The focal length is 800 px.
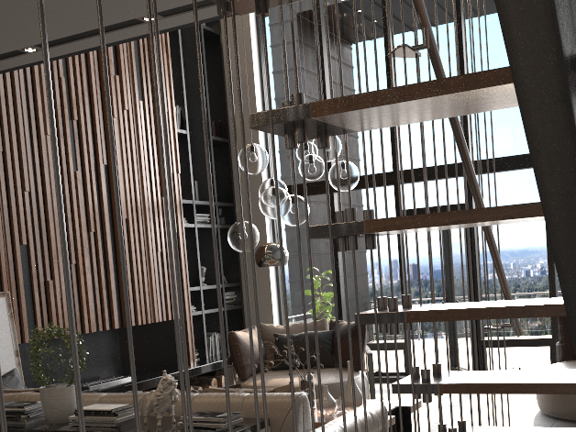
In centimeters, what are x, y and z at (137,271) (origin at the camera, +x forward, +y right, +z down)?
(826, -155, 58)

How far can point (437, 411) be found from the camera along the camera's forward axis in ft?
24.5

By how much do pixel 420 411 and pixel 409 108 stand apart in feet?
21.0

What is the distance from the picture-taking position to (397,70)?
32.3ft

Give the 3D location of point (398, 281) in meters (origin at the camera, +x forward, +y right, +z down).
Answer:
(9.77, 1.35, 0.80)

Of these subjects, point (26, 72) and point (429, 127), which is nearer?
point (26, 72)

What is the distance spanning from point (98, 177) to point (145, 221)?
0.79 metres

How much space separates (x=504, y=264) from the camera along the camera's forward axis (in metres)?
9.20

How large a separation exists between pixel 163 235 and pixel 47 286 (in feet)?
6.13

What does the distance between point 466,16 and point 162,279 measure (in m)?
4.55

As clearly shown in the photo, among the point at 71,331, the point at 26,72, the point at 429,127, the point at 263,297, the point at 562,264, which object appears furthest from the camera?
the point at 263,297

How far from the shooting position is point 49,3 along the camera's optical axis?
3526 millimetres

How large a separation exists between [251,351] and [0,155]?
5837 mm

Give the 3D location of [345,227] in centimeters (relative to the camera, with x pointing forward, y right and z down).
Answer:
(181, 13, 3)

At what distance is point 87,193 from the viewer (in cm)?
770

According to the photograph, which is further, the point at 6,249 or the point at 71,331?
the point at 6,249

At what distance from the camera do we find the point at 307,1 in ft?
34.2

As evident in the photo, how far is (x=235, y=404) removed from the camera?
4.16 metres

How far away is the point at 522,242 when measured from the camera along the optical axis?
9.13 meters

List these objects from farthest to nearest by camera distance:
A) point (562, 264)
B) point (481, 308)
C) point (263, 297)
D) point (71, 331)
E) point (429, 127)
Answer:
1. point (263, 297)
2. point (429, 127)
3. point (481, 308)
4. point (562, 264)
5. point (71, 331)

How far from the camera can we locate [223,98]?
1058cm

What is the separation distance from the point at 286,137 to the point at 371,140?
0.49 meters

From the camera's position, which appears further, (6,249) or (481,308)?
(6,249)
